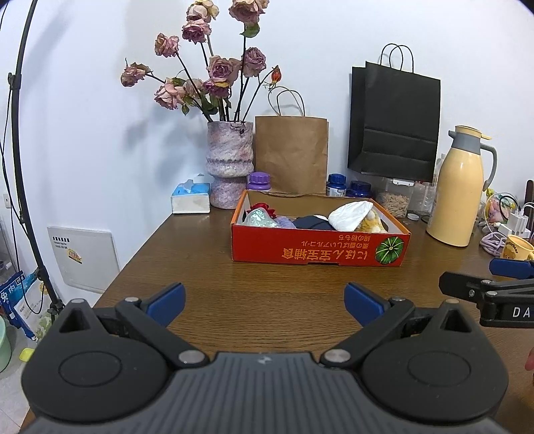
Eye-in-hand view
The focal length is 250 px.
- Width of the tissue box at (193, 199) please. No need to be exact.
- Approximately 100 millimeters.
- Depth estimate for the brown paper bag at (292, 145), please. No need to be exact.
- Approximately 654 millimeters.
